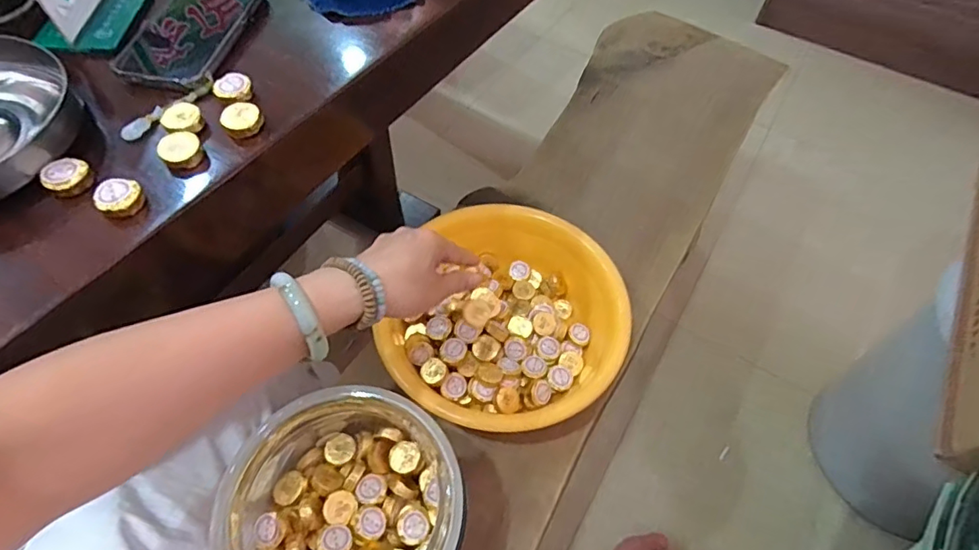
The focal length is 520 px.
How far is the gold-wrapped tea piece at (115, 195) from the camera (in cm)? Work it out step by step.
Opposite edges: (92, 198), (145, 198)
Actual size ≈ 3.9 cm
Apparent size = 145 - 92 = 53 px
Distance = focal length · actual size / apparent size = 520 · 3.9 / 53 = 38.3 cm
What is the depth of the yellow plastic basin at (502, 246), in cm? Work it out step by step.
Opposite edges: (372, 328), (632, 328)
Actual size ≈ 30.4 cm
Apparent size = 632 - 372 = 260 px
Distance = focal length · actual size / apparent size = 520 · 30.4 / 260 = 60.8 cm
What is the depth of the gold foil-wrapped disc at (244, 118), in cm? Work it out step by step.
Opposite edges: (219, 120), (264, 120)
Actual size ≈ 3.8 cm
Apparent size = 264 - 219 = 45 px
Distance = focal length · actual size / apparent size = 520 · 3.8 / 45 = 43.9 cm
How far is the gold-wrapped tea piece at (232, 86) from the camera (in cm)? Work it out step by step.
Opposite edges: (212, 86), (253, 86)
Actual size ≈ 3.5 cm
Apparent size = 253 - 212 = 41 px
Distance = focal length · actual size / apparent size = 520 · 3.5 / 41 = 44.4 cm
